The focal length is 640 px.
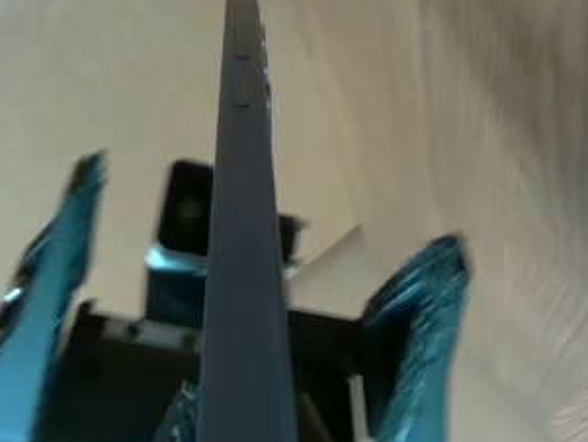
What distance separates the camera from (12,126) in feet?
1.532

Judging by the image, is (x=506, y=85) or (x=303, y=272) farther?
(x=303, y=272)

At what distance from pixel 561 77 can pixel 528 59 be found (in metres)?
0.021

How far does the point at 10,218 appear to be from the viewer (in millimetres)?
533

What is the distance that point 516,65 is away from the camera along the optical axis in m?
0.342

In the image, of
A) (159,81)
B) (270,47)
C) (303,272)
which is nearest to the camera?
(159,81)

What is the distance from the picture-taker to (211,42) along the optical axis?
20.99 inches

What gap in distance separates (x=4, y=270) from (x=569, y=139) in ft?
1.584

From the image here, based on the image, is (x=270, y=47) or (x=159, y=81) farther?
(x=270, y=47)

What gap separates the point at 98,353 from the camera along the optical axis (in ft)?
0.694

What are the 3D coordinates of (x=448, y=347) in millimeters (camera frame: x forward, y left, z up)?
(175, -41, -34)

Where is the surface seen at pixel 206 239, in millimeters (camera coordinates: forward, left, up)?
(250, 35, -7)

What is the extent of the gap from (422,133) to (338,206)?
1.306 feet

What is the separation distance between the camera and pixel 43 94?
465 mm

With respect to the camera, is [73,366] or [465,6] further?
[465,6]

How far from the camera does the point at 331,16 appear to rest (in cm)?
51.2

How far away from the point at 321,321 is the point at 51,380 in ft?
0.323

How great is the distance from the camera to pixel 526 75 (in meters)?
0.339

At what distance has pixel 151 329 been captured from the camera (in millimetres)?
226

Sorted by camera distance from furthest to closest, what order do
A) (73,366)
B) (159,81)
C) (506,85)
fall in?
(159,81), (506,85), (73,366)

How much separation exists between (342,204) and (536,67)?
0.591 meters

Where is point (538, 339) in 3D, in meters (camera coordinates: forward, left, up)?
(0.641, -0.240, -0.116)

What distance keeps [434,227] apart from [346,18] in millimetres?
273
